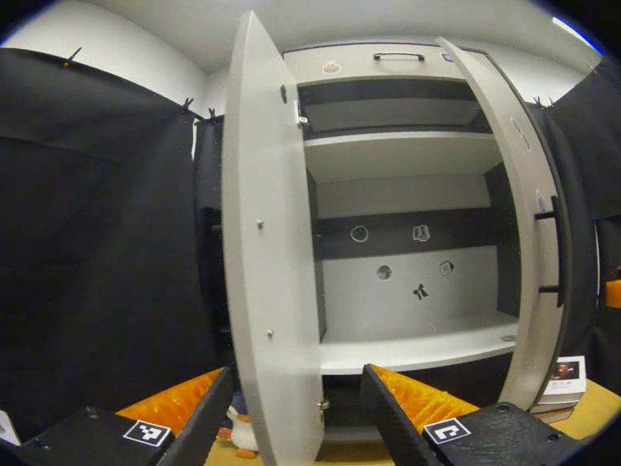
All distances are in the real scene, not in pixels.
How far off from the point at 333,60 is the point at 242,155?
1.489 ft

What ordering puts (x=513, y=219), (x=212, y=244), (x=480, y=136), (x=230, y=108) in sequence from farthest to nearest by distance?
(x=212, y=244) > (x=513, y=219) > (x=480, y=136) > (x=230, y=108)

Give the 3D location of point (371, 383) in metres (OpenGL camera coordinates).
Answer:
(0.036, -0.094, -0.121)

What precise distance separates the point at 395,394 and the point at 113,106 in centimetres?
103.2

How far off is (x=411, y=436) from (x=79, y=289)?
785 millimetres

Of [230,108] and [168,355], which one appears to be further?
[168,355]

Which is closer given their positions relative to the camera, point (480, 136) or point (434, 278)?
point (480, 136)

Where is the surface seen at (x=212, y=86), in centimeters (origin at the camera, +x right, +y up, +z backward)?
(-70.2, 126.1, -157.9)

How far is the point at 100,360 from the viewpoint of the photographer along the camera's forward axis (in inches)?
19.00

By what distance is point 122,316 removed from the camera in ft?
2.006

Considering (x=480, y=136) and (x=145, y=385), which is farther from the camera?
(x=145, y=385)

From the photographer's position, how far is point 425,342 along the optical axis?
47.2 centimetres

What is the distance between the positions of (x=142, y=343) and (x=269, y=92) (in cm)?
86.2

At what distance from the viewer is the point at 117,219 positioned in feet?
2.138

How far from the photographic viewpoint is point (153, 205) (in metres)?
0.809

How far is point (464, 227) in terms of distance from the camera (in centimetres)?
61.7

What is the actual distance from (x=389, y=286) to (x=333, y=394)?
34.9cm

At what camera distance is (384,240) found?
2.133 ft

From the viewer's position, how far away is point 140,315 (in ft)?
2.231

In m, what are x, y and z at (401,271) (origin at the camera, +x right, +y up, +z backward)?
(0.233, -0.108, -0.636)

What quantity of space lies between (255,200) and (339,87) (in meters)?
0.425

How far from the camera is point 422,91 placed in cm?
46.0

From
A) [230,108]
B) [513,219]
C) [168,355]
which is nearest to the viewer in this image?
[230,108]
